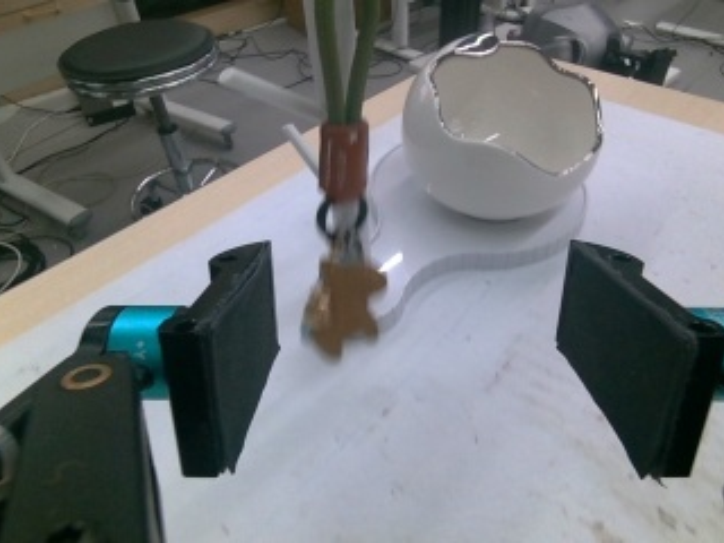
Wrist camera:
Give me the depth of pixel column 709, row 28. I'd say 2159 mm.
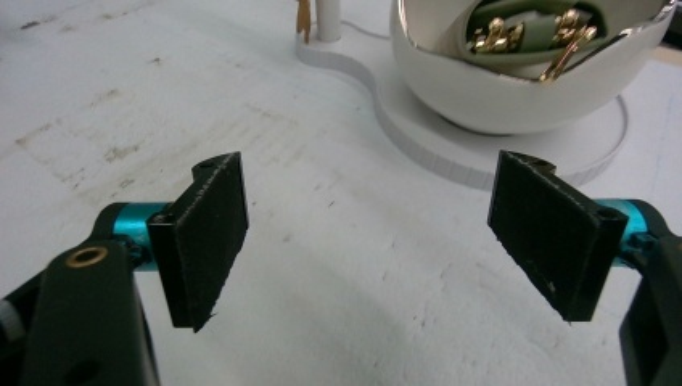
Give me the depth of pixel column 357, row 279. I'd say 170 mm.
